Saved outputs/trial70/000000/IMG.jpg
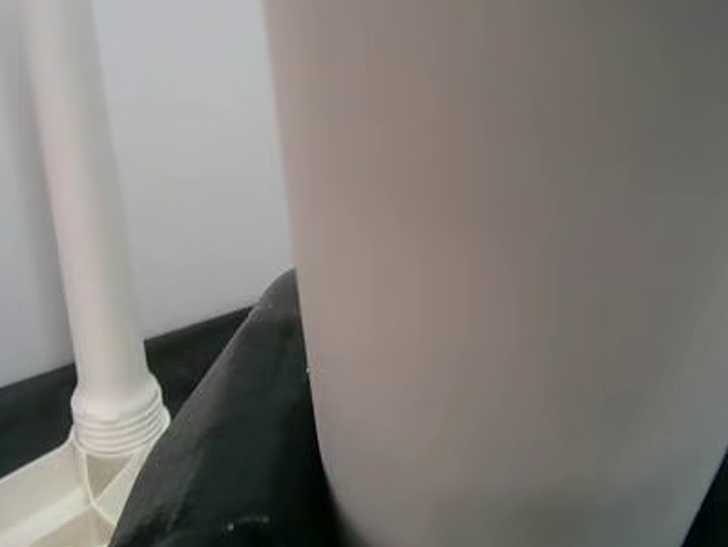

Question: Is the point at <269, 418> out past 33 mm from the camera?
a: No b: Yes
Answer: b

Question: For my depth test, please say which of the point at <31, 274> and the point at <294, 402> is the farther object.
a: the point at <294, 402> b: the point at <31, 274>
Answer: b

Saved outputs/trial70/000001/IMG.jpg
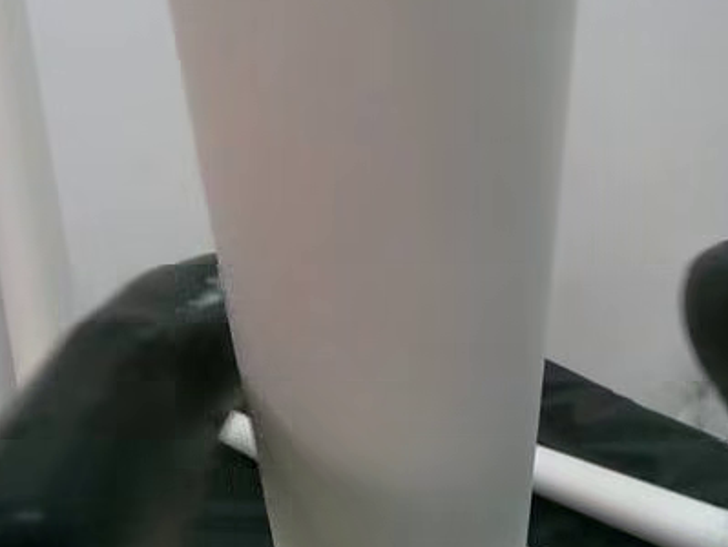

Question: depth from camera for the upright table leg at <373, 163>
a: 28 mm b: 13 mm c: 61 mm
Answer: c

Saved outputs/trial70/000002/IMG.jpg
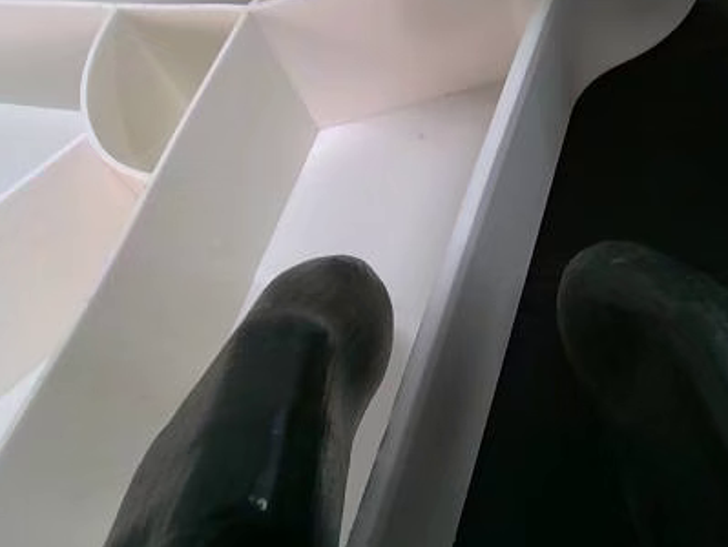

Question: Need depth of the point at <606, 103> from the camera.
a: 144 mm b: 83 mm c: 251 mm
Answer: a

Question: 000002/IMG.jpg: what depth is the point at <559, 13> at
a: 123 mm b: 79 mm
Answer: a

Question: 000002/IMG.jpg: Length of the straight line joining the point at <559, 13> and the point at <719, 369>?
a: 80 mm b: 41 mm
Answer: a

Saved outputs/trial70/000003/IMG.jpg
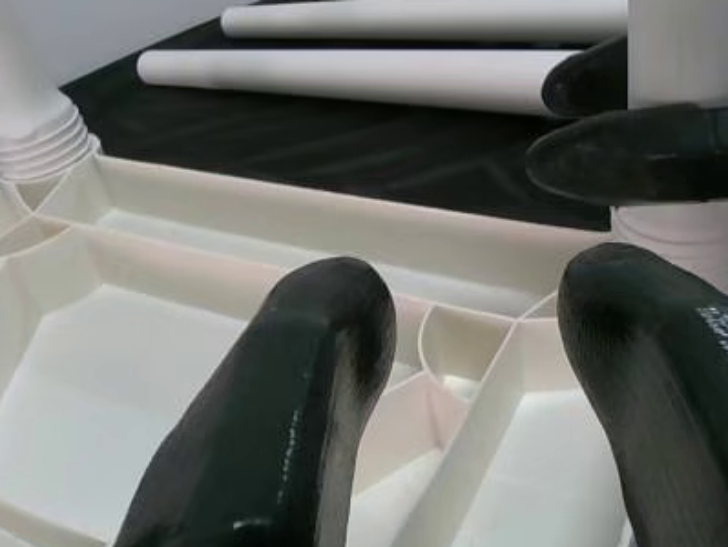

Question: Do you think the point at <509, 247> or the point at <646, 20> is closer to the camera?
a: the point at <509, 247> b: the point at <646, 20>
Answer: b

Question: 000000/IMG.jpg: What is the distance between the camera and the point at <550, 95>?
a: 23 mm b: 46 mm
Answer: b

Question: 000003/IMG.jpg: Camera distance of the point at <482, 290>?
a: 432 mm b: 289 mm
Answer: b

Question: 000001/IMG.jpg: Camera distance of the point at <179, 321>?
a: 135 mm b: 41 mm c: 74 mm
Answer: c

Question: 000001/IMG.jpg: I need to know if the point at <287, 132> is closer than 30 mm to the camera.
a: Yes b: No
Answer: b

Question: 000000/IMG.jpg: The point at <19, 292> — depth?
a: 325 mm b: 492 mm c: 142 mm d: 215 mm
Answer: b

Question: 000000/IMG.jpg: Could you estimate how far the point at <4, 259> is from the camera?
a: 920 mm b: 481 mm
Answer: b

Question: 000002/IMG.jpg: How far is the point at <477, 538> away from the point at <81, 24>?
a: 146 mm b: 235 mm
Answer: a

